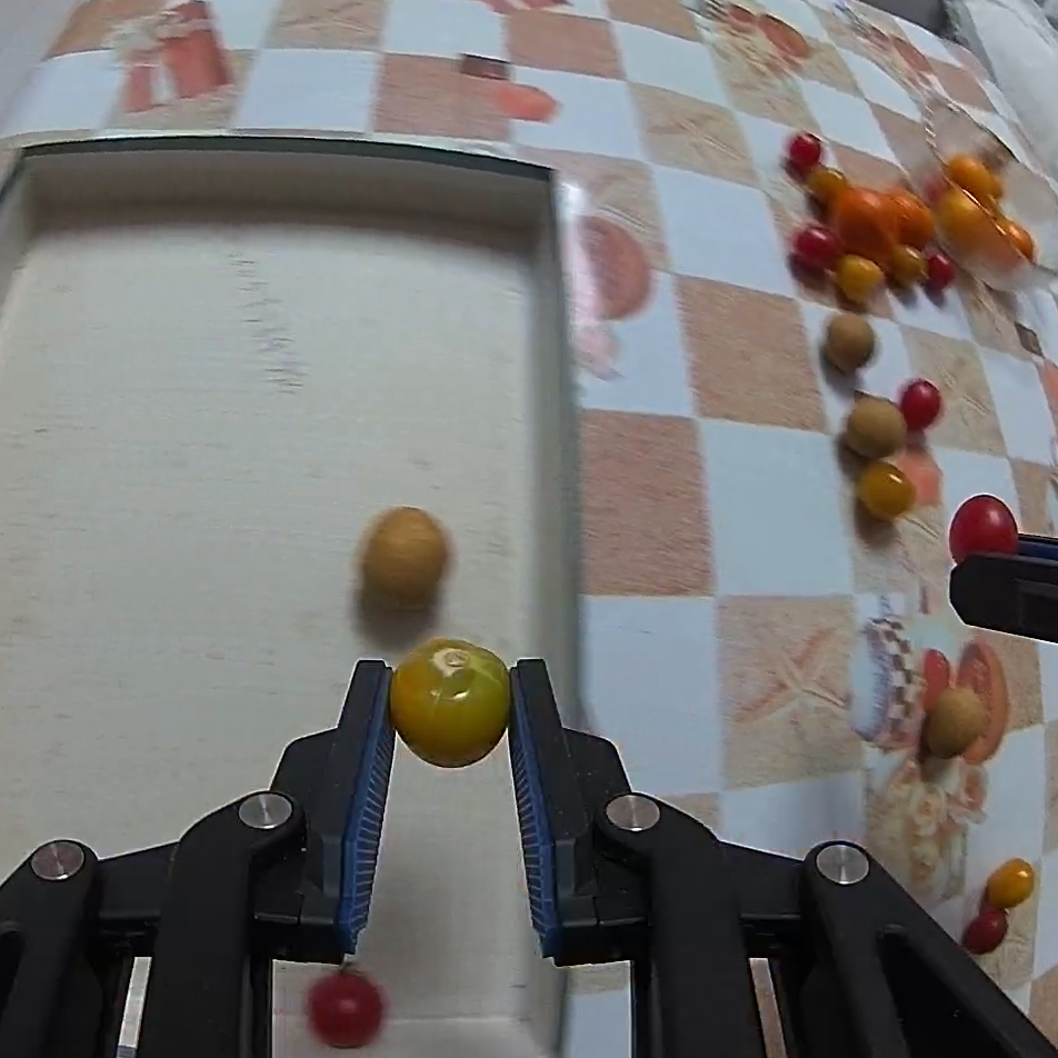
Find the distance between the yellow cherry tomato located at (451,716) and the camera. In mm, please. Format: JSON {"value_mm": 105}
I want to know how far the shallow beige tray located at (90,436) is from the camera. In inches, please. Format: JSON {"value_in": 8.1}
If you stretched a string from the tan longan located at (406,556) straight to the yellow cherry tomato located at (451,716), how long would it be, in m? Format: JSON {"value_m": 0.081}
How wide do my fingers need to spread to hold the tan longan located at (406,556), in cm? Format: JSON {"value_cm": 2.5}
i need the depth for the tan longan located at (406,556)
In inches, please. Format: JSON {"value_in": 7.2}
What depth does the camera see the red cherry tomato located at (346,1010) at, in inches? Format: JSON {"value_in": 5.8}
